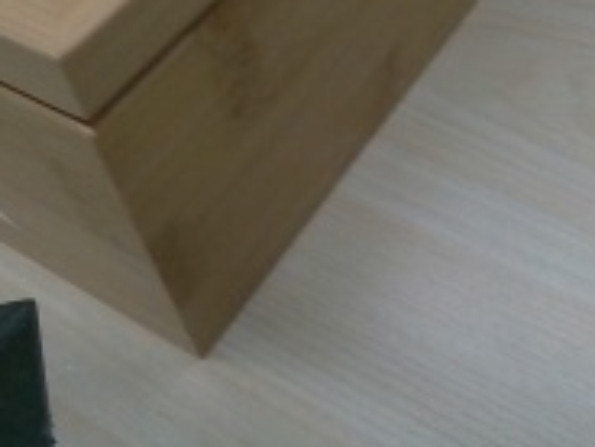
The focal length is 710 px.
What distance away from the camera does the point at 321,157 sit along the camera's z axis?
0.559 ft

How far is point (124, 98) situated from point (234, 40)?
0.082 ft

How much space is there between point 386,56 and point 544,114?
49 millimetres

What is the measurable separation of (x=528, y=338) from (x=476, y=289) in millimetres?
16

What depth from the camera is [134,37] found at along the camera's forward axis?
0.100m

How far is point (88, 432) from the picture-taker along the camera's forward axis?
0.152 m

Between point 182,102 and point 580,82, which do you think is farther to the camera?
point 580,82

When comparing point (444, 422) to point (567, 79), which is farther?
point (567, 79)

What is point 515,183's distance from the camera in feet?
0.593

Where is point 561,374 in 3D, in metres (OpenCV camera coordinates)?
(0.057, 0.033, 0.149)

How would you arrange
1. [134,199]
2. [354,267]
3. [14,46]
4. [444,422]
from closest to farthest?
[14,46] → [134,199] → [444,422] → [354,267]

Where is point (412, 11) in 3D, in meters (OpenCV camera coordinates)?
(0.029, -0.053, 0.182)

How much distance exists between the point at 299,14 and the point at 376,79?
1.90 inches

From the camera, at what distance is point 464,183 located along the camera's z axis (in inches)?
7.18

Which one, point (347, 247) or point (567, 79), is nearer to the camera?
point (347, 247)

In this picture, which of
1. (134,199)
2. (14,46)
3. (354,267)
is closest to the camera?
(14,46)

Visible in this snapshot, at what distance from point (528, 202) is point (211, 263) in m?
0.084

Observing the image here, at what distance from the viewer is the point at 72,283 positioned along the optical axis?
6.81 inches

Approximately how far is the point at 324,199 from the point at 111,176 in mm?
82

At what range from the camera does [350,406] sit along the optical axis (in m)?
0.149

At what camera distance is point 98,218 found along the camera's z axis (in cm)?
12.5

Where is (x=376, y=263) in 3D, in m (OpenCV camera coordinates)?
(0.019, 0.010, 0.170)

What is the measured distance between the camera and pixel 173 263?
133 mm
